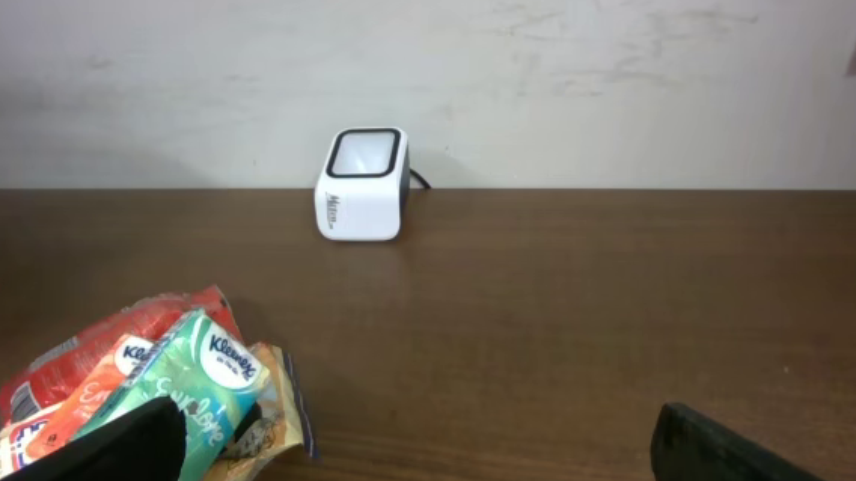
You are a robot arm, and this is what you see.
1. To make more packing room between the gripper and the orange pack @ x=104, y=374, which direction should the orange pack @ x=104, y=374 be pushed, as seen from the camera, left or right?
Left.
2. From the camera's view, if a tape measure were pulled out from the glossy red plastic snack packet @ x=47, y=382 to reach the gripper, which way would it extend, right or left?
Right.
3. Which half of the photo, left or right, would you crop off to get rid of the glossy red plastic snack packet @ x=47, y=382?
Left.
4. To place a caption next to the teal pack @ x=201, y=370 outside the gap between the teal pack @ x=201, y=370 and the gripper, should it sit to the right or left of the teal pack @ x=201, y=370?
Left.
